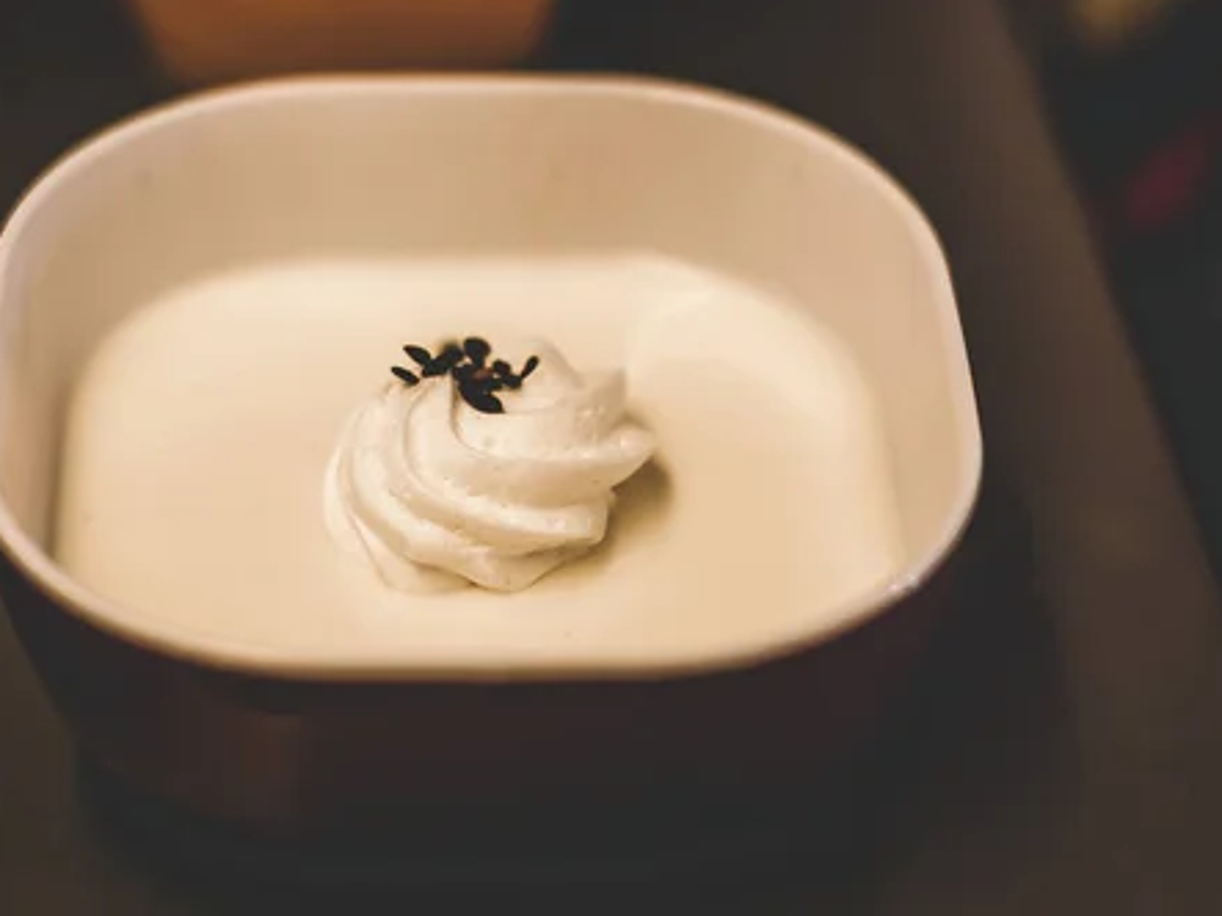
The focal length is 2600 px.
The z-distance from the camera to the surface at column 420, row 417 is 0.268 m.
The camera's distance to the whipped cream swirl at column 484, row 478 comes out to 0.263 m.
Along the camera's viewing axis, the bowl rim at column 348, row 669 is 0.224 m out.
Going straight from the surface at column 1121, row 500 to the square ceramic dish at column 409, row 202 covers 0.088 m.
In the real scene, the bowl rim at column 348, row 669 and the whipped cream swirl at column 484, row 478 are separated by 0.044 m, point to point.
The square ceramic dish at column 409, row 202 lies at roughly 0.301 m from the camera.
